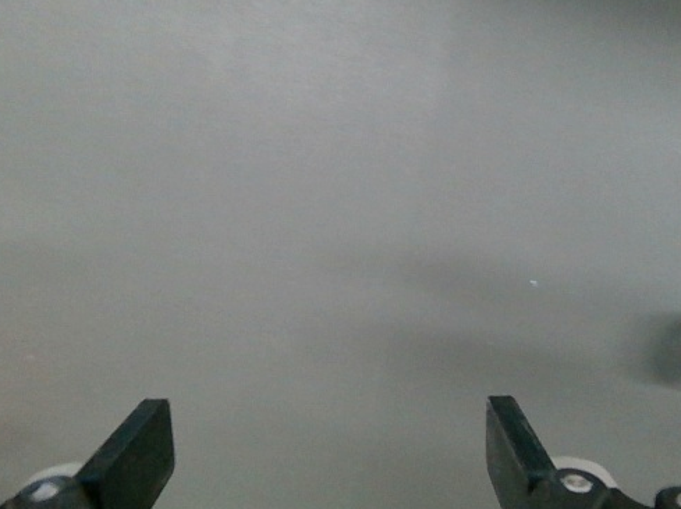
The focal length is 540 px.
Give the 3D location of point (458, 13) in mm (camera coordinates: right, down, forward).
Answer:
(111, -226, 489)

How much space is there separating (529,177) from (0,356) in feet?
1.981

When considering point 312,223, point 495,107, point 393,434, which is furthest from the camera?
point 393,434

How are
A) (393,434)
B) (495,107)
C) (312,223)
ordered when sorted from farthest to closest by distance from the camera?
(393,434) > (312,223) > (495,107)

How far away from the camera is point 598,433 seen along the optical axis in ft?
1.893

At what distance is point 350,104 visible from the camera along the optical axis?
518 millimetres

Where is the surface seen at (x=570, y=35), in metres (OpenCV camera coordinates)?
(0.215, -0.205, 0.484)

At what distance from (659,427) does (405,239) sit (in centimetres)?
34.3

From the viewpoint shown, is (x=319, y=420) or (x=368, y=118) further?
(x=319, y=420)

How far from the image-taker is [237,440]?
618 millimetres

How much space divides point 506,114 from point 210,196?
0.304 m

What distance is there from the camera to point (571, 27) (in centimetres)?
48.2

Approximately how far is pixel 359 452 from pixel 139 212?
1.154 ft

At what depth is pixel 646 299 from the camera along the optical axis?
538mm

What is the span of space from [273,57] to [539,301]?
360 mm

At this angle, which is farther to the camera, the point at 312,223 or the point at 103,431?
the point at 103,431

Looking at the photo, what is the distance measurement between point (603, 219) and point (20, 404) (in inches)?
26.22

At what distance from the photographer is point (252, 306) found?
22.75 inches

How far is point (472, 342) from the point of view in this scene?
1.853 feet

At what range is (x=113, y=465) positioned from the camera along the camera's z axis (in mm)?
122

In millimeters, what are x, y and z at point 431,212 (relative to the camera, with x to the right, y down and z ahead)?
(91, -43, 535)

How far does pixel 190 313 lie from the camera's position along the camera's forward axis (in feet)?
1.924

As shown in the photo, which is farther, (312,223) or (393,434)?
(393,434)
